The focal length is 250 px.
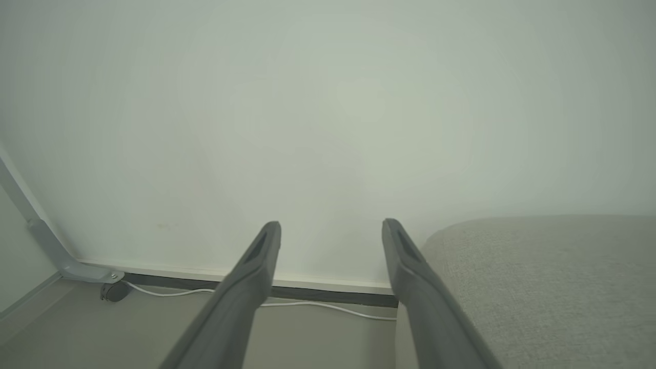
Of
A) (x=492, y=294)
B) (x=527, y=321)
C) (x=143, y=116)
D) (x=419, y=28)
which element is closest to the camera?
(x=527, y=321)

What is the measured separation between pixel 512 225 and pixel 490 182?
0.162 metres

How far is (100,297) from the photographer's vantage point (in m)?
0.696

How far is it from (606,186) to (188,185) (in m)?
0.800

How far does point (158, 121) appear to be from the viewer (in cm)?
49.6

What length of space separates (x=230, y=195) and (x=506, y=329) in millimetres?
520

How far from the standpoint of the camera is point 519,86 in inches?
14.39

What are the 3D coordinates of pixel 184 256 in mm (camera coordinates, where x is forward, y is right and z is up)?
(687, -393, -145)

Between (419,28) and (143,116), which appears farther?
(143,116)

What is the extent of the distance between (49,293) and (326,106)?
3.173ft

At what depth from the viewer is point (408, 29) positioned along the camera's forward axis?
0.356 meters

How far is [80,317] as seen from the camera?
0.666m

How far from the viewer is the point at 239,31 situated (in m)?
0.395

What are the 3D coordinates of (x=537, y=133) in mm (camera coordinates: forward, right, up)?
(392, 331, 111)

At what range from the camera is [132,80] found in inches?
18.26

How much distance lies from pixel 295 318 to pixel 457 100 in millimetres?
577

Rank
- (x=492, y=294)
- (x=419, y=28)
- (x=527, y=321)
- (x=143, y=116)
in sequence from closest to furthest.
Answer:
(x=527, y=321) → (x=492, y=294) → (x=419, y=28) → (x=143, y=116)

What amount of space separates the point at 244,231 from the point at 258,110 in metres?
0.289

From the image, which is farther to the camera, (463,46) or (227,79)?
(227,79)

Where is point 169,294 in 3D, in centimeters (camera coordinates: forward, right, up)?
(72.0, -45.7, -26.2)

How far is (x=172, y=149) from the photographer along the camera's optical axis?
1.717ft

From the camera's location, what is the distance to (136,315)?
2.168 feet

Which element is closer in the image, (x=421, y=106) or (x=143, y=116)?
(x=421, y=106)
